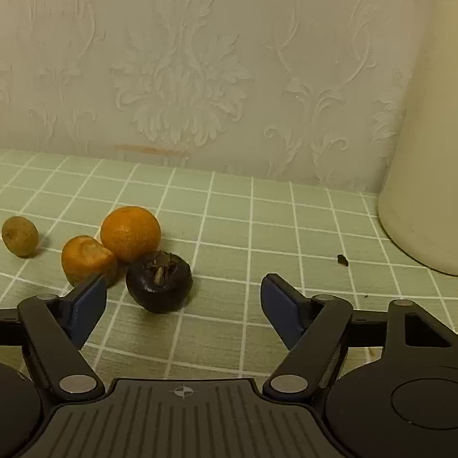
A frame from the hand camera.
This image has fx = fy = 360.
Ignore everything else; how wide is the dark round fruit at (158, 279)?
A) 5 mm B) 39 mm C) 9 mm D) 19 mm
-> B)
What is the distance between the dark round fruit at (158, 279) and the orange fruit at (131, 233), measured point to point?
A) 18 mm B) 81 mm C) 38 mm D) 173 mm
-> C)
